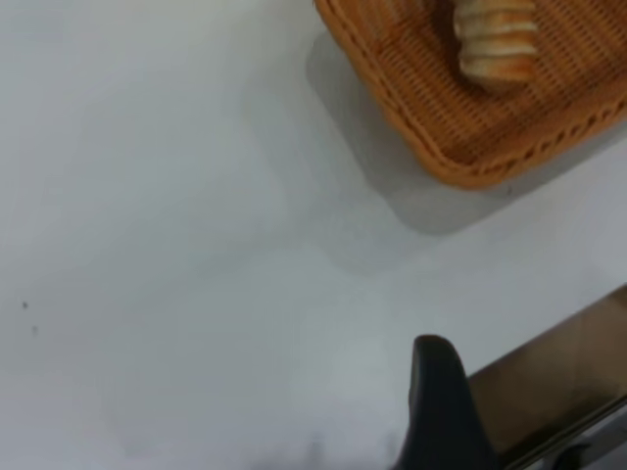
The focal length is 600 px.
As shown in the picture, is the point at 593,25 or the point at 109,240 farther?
the point at 593,25

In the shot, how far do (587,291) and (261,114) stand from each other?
28.4 centimetres

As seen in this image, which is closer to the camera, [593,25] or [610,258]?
[610,258]

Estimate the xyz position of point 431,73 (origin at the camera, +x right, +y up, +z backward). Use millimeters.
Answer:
(89, 135, -482)

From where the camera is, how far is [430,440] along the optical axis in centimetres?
8.8

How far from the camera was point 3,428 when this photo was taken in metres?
0.410

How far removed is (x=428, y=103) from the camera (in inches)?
18.69

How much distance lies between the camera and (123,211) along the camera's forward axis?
0.459 metres

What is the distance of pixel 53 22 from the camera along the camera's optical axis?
50.9 centimetres

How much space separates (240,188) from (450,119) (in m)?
0.172

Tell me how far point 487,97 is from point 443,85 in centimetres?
3.5

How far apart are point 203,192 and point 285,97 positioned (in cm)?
10.5

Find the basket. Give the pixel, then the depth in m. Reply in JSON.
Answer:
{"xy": [470, 136], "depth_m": 0.466}

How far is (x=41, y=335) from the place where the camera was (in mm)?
429

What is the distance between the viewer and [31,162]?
0.471 meters

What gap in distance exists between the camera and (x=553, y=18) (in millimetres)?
493

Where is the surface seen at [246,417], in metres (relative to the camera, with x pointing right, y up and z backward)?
(-0.050, -0.120, -0.412)

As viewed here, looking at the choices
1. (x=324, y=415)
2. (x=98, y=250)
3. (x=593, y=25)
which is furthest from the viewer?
(x=593, y=25)
